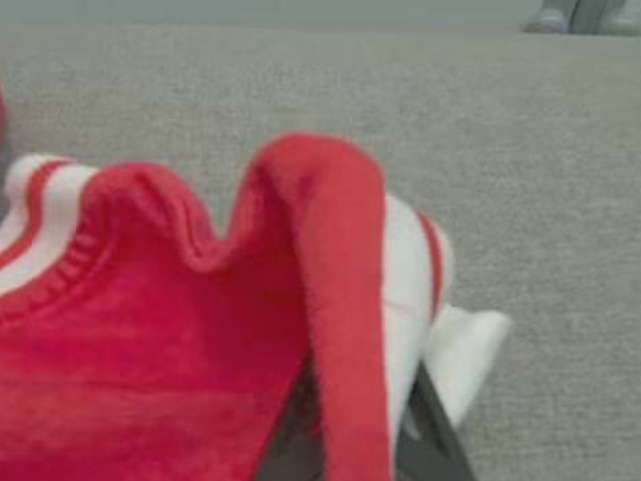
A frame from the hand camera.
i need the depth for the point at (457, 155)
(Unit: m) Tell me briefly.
Relative to the camera, the point at (457, 155) sits at a depth of 0.216 meters.

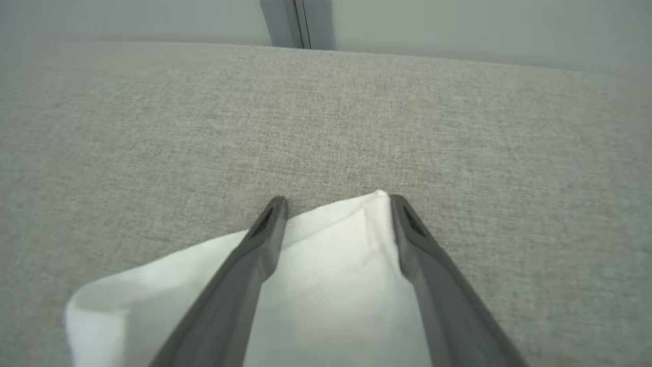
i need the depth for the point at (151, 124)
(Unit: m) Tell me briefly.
Relative to the camera, the point at (151, 124) sits at a depth of 0.140 meters.

